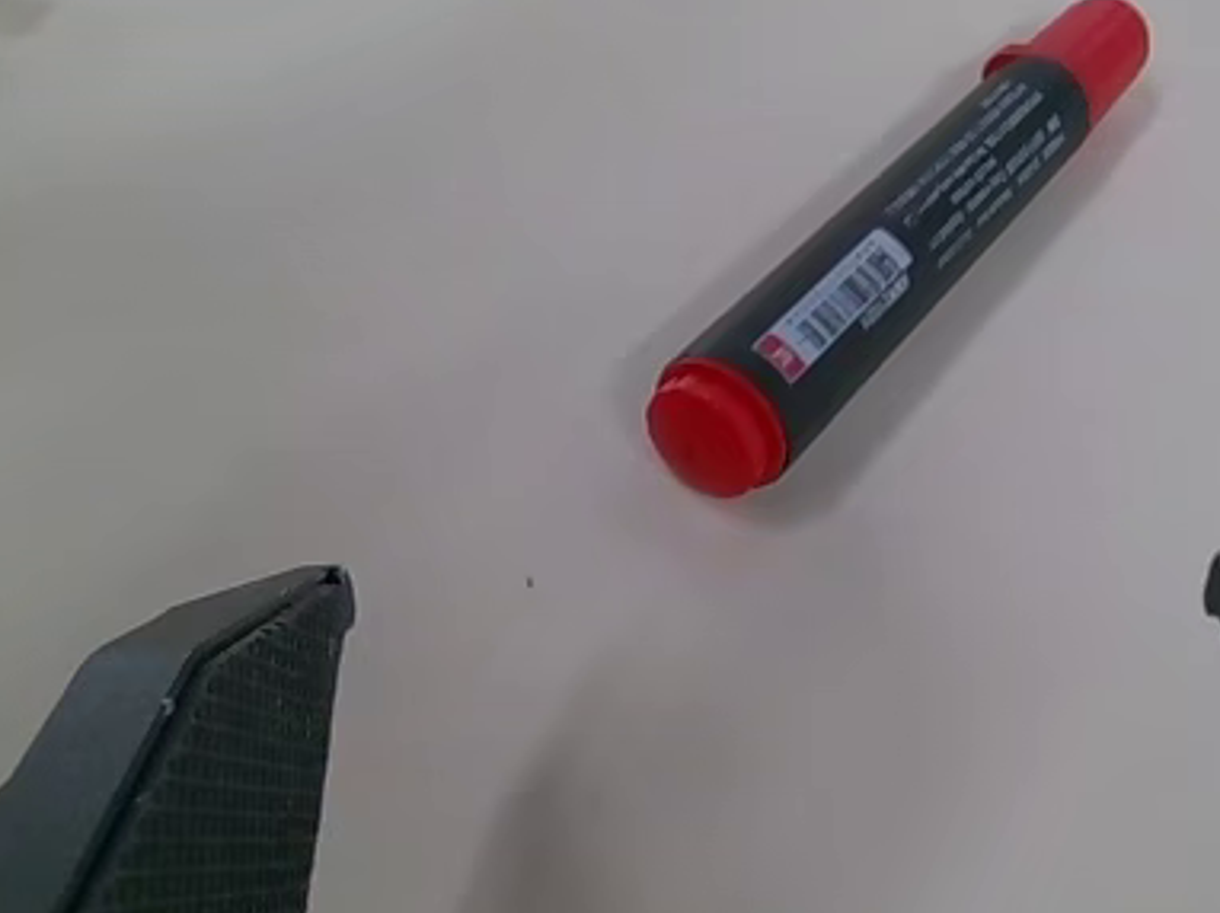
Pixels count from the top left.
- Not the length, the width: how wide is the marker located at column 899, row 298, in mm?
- Around 18 mm
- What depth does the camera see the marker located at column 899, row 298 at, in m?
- Around 0.163 m
